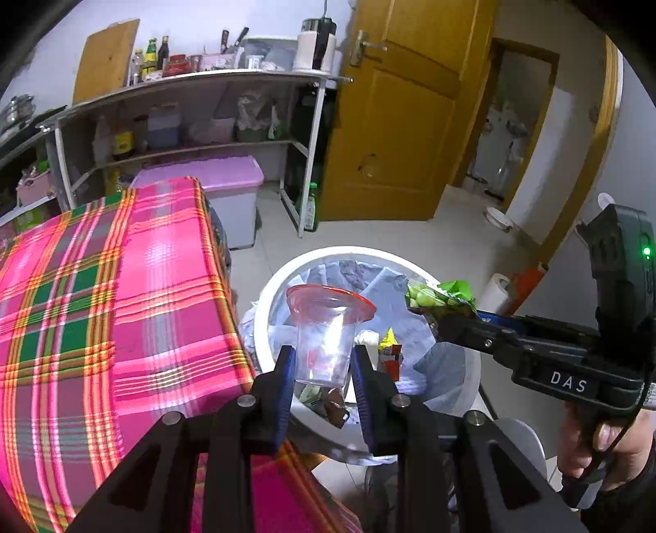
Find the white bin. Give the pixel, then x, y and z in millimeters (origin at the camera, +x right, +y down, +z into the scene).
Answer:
[267,295], at (-56, 9, 238)

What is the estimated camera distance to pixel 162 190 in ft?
1.043

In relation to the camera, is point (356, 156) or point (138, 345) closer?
point (138, 345)

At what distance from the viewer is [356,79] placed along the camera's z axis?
0.781 meters

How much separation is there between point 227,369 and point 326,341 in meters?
0.085

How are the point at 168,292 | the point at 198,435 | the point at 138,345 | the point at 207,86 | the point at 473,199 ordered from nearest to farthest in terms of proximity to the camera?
the point at 198,435, the point at 138,345, the point at 168,292, the point at 207,86, the point at 473,199

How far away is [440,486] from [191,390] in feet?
0.503

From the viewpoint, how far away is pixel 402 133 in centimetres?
103.3

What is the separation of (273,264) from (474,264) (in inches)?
44.25

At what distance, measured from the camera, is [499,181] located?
8.688 feet

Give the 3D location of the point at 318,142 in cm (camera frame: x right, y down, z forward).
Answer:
(-3.0, -66.7, 103.5)

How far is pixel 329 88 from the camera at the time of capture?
0.922m

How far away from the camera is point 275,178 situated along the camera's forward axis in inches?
53.48

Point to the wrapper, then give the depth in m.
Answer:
(441, 297), 0.153 m

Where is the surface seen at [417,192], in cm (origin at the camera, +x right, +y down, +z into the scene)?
(53.7, -55.1, 133.4)

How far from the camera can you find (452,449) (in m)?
0.063

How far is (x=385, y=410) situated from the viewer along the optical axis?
0.254ft

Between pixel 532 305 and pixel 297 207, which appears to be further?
pixel 297 207

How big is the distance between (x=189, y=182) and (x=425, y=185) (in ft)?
4.412

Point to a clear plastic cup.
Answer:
[324, 332]
